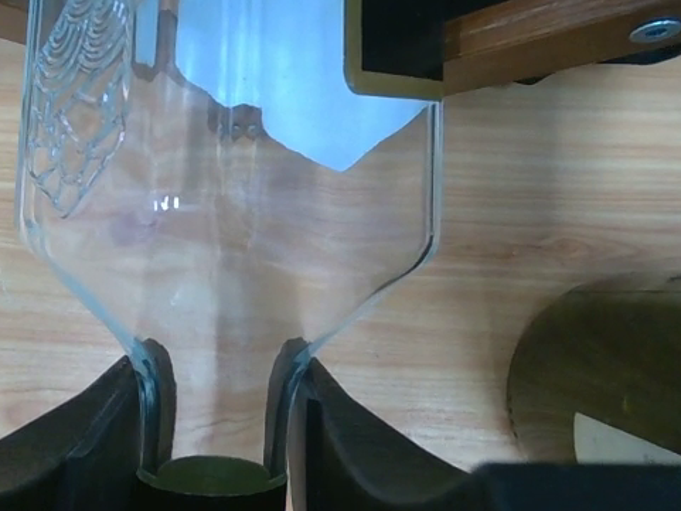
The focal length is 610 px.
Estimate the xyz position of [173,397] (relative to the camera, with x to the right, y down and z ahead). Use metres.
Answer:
(-0.031, 0.026, 0.110)

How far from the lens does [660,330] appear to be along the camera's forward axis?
133mm

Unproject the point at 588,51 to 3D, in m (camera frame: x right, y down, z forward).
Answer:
(0.044, -0.037, 0.121)

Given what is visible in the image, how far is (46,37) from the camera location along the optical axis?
0.365 ft

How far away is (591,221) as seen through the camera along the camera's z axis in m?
0.20

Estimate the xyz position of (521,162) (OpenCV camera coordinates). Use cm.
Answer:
(5.5, -2.9, 20.1)

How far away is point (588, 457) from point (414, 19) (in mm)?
99

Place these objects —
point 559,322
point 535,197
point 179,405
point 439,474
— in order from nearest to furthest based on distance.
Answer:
1. point 439,474
2. point 179,405
3. point 559,322
4. point 535,197

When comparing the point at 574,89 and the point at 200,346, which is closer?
the point at 200,346

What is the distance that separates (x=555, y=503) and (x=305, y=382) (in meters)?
0.08

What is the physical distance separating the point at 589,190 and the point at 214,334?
5.47 inches

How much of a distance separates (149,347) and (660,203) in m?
0.17

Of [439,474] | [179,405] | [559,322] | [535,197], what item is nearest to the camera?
[439,474]

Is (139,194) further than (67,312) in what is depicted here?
No

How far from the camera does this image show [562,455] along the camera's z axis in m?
0.15

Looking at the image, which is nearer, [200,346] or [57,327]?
[200,346]

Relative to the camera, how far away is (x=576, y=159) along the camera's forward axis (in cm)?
20.3

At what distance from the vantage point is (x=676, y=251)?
20.3cm

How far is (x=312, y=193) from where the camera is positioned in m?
0.11

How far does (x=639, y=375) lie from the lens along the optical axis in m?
0.13

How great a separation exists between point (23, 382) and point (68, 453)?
128 mm

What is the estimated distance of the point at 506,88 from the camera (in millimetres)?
202
